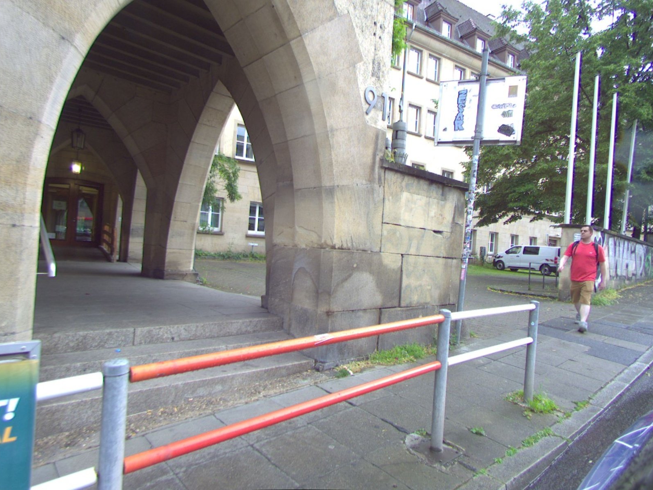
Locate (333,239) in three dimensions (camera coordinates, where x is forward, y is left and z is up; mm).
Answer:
(4123, -64, 54)

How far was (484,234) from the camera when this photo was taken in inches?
1273

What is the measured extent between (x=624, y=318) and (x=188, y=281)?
855 cm

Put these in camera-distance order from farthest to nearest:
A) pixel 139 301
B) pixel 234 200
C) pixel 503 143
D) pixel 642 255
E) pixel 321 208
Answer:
pixel 503 143
pixel 642 255
pixel 234 200
pixel 139 301
pixel 321 208

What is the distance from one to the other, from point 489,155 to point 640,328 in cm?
1128

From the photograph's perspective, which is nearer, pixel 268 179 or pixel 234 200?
pixel 268 179

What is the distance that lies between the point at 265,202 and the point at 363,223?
1.55 metres

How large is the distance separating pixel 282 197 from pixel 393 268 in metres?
1.54

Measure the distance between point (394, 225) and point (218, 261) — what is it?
46.7 ft

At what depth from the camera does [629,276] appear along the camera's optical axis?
1311cm

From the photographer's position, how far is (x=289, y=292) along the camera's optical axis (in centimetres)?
459

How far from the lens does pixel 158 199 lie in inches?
304

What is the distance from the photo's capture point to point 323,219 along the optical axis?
4.16 meters

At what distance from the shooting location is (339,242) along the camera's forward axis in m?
4.13

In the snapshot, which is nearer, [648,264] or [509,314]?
[509,314]

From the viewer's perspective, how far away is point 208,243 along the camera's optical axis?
2028cm

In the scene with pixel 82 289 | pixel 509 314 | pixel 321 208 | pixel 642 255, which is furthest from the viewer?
pixel 642 255

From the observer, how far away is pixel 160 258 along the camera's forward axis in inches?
306

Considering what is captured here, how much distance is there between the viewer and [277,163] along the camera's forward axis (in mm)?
4944

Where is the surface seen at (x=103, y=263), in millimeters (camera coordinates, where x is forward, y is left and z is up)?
(9945, 5655, -448)

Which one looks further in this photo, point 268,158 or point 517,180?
point 517,180

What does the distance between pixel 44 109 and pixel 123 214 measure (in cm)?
1000

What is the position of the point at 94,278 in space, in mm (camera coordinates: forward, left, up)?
(6611, 3917, -548)
